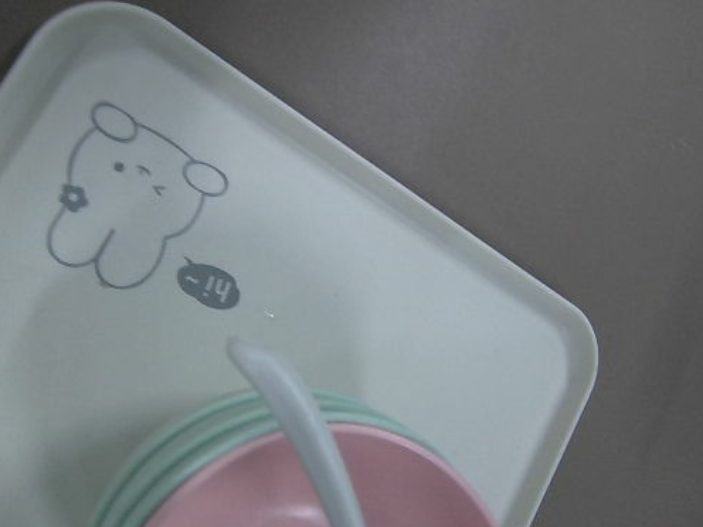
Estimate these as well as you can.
From the viewpoint of this photo, the point at x=135, y=12 is 25.3 centimeters away.
The depth of the point at x=690, y=387 is 40.8 centimeters.
The depth of the point at x=37, y=473 is 24.5 centimeters.
Looking through the camera, the point at x=357, y=172 is about 30.0 centimeters away.
Straight-line distance, the point at x=37, y=473 to the point at x=441, y=220: 20.5 centimeters.
As for the point at x=145, y=395 and the point at x=617, y=335, the farther away is the point at x=617, y=335.
The camera is separated from the point at x=441, y=220 by 31.8 centimeters.
